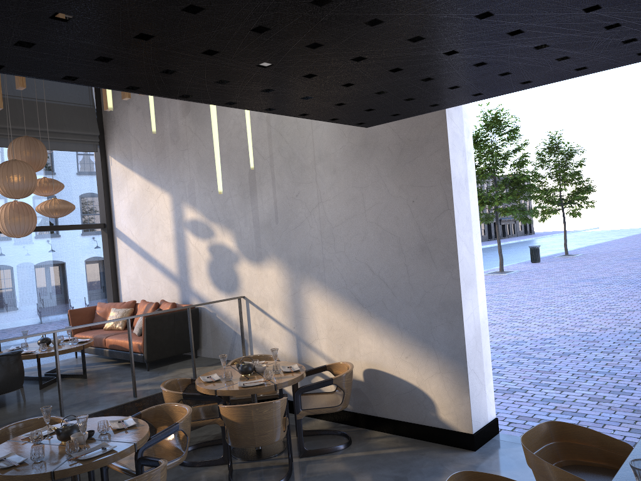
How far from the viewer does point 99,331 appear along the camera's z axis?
26.9ft

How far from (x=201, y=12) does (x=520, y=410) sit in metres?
6.44

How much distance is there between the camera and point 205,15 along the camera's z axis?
1.81ft

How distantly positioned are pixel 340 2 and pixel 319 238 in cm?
560

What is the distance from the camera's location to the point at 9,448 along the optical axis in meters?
3.96

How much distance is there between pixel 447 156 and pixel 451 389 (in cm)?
215

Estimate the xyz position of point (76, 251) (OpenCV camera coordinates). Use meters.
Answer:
(-3.88, 0.17, 8.84)

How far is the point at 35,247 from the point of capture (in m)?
8.37

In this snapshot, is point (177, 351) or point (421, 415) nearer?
point (421, 415)

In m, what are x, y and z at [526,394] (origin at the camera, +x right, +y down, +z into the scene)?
(2.49, 1.86, 6.71)

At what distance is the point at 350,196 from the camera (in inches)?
229

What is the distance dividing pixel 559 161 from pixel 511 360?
22.2m

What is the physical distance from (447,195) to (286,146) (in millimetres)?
2135

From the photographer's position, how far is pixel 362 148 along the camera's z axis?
568 centimetres

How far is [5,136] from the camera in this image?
7970 millimetres

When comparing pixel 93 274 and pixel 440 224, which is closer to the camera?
pixel 440 224

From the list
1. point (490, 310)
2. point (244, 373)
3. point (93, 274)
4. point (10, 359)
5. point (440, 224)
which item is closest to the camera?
point (440, 224)

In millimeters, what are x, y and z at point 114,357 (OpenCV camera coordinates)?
(-2814, 1593, 7573)

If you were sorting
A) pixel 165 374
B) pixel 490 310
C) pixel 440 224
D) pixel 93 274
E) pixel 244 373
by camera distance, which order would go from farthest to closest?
pixel 490 310 > pixel 93 274 > pixel 165 374 > pixel 244 373 > pixel 440 224

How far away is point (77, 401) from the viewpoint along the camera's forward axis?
5918mm

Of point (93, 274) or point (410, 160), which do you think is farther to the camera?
point (93, 274)

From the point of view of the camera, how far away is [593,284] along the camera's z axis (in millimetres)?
16431

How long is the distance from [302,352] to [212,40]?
19.7ft
